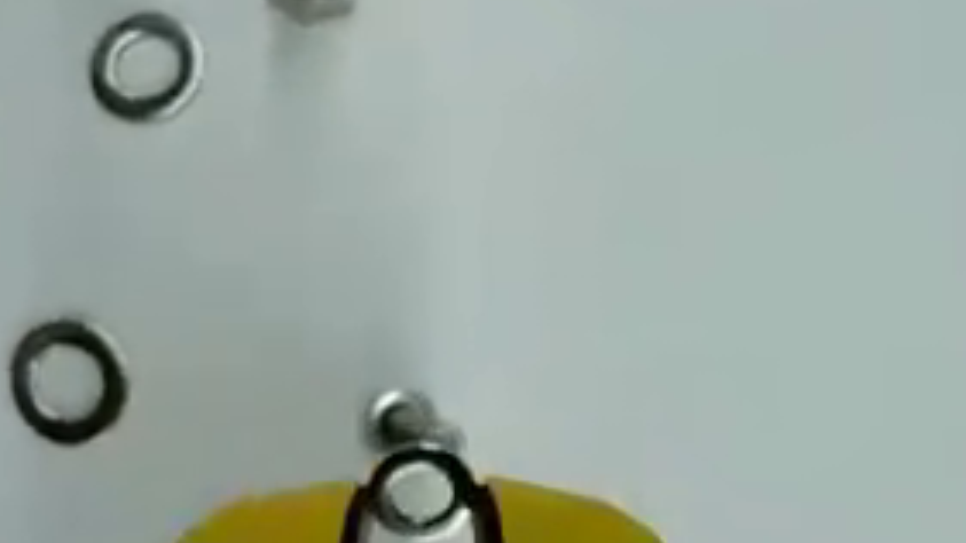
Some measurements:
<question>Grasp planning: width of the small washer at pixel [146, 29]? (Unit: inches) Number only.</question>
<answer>1.4</answer>
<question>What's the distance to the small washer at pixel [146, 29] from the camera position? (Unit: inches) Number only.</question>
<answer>8.5</answer>
